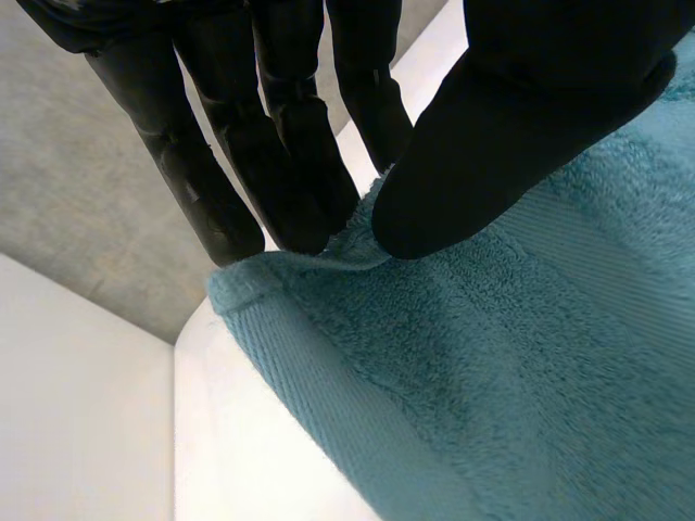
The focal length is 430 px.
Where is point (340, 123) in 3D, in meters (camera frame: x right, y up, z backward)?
(-0.013, 0.223, -0.674)

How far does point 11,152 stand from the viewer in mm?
537

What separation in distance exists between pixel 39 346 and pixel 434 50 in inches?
24.29

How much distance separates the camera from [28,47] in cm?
51.4

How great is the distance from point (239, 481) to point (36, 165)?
482mm

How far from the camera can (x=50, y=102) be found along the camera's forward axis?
1.760 feet

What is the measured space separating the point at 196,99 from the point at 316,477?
1.686ft

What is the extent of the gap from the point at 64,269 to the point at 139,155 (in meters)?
0.193

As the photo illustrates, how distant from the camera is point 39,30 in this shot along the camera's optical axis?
51.4 cm

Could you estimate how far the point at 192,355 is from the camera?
1.886 feet

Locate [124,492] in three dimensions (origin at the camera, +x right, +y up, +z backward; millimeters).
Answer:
(-199, -203, -375)

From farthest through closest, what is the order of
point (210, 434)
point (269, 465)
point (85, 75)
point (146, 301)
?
point (146, 301), point (85, 75), point (210, 434), point (269, 465)

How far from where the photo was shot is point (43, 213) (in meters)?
0.568

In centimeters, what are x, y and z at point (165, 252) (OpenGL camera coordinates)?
(-27.5, 1.8, -63.9)

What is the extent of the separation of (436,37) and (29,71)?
21.24 inches

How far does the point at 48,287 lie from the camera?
0.565 meters

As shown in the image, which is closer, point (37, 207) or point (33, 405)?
point (33, 405)

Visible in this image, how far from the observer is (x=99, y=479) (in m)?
0.369

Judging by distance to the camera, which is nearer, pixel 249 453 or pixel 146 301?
pixel 249 453

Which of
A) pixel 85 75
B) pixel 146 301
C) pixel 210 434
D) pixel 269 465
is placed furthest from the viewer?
pixel 146 301

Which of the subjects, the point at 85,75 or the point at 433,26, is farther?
the point at 433,26

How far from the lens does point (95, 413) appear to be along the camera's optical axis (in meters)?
0.431

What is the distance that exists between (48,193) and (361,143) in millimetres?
425
